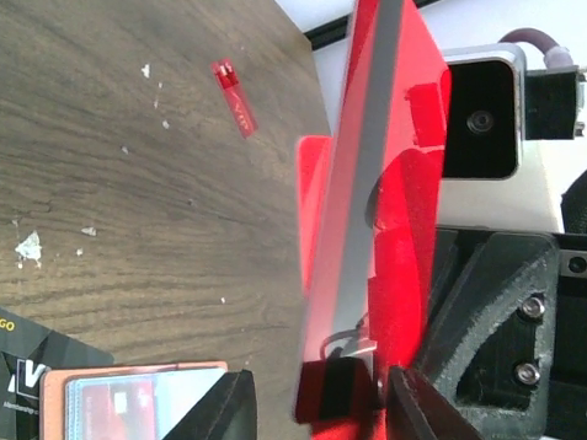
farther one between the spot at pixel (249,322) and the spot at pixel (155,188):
The spot at pixel (249,322)
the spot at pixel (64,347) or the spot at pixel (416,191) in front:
The spot at pixel (416,191)
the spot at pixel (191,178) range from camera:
41.3cm
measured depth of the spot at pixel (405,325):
10.2cm
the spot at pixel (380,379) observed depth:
9.4cm
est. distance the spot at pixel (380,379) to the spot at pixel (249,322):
34.9cm
